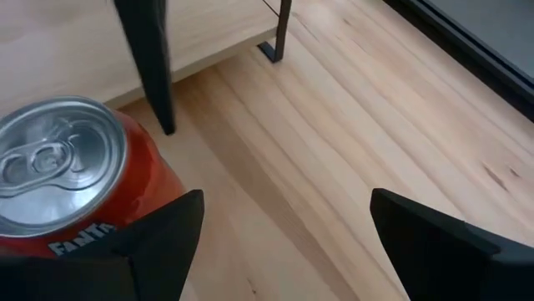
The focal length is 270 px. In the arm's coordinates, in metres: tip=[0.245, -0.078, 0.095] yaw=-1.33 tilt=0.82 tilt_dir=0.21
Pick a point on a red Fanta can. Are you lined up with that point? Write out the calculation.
Red Fanta can: pixel (59, 167)
Going straight down, the gripper lands at: (274, 240)
Gap right in the picture ≈ -0.088 m
Gap up in the picture ≈ 0.007 m
Picture right, in the arm's axes = (cos(yaw), sin(yaw)) = (cos(-1.33), sin(-1.33)) = (0.238, -0.971)
Picture up, in the arm's axes = (-sin(yaw), cos(yaw)) = (0.971, 0.238)
Move = gap right * picture right + gap up * picture up = -0.088 * (0.238, -0.971) + 0.007 * (0.971, 0.238) = (-0.014, 0.087) m
Target = tip + move = (0.245, -0.078) + (-0.014, 0.087) = (0.231, 0.009) m
Distance to move = sqrt((-0.014)^2 + 0.087^2) = 0.088 m
Lined up (within 0.02 m)? 0.088 >= 0.02, so no
